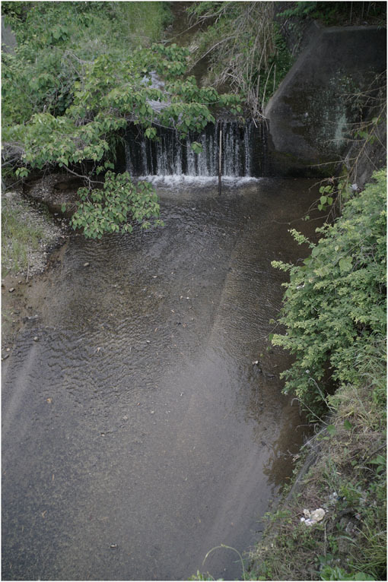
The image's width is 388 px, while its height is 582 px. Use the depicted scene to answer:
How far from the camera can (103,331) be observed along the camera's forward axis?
235 inches

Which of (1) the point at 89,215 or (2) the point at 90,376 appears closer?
(2) the point at 90,376

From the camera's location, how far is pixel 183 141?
906 cm

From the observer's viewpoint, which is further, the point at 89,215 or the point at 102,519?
the point at 89,215

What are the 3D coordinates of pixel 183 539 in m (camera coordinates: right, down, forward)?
(-0.09, 2.24, 3.92)

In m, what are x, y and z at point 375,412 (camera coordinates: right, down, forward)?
(1.42, 0.95, 3.42)

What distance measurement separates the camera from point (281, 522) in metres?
3.42

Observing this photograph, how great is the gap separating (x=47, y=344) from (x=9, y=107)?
3918 millimetres

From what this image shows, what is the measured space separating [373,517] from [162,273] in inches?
188

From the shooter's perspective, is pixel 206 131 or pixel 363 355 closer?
pixel 363 355

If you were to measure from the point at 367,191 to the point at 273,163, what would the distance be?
15.8 ft

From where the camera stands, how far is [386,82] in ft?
24.8

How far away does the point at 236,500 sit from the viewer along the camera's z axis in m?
4.18

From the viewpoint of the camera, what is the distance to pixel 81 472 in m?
4.46

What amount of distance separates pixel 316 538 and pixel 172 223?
5807 millimetres

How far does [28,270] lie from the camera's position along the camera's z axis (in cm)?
690

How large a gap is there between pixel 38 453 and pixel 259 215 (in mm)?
5426

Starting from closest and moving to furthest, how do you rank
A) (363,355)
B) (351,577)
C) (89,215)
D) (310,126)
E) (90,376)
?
1. (351,577)
2. (363,355)
3. (90,376)
4. (89,215)
5. (310,126)

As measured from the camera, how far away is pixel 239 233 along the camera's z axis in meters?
7.64

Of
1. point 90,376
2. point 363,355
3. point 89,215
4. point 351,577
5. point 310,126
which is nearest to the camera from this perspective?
point 351,577

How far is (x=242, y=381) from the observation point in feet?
17.3

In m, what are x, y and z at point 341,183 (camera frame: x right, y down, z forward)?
(2.42, -1.77, 7.15)

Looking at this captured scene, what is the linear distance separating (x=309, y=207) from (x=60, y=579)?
22.3 ft
